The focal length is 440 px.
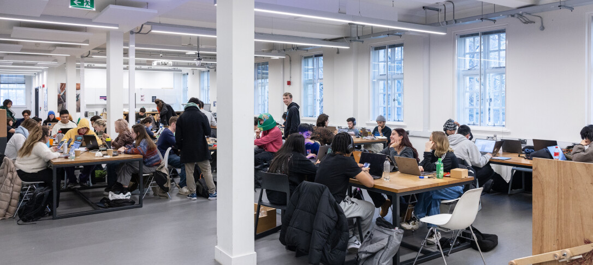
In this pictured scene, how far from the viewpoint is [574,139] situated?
7434 mm

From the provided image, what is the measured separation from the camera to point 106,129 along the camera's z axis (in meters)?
9.52

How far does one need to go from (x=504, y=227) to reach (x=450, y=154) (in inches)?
44.7

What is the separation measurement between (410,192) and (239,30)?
2.02 metres

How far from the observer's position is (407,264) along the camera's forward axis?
3.77m

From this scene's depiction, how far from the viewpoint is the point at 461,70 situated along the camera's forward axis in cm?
939

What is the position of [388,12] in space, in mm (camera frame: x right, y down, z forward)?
(1826, -2373, 8719)

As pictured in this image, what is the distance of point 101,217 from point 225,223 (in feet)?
8.09

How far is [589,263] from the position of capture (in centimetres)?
204

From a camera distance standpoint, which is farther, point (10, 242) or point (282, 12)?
point (282, 12)

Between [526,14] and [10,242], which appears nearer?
[10,242]

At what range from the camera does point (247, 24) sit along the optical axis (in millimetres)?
3676

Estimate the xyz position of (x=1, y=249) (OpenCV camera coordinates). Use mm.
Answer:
(-2836, 1130, 4230)

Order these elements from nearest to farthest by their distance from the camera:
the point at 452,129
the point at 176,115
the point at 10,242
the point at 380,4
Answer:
the point at 10,242 < the point at 452,129 < the point at 380,4 < the point at 176,115

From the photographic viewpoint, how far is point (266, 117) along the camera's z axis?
688cm

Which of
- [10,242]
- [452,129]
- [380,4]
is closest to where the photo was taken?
[10,242]

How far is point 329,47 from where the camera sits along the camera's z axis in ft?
40.1

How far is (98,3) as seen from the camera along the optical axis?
25.7 ft

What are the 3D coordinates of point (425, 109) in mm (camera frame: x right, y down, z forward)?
(2941, -535, 10008)

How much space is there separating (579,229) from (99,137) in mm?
7811

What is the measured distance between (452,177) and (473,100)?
18.2 ft

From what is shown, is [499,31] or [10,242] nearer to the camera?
[10,242]

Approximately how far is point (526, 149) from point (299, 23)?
6.38 meters
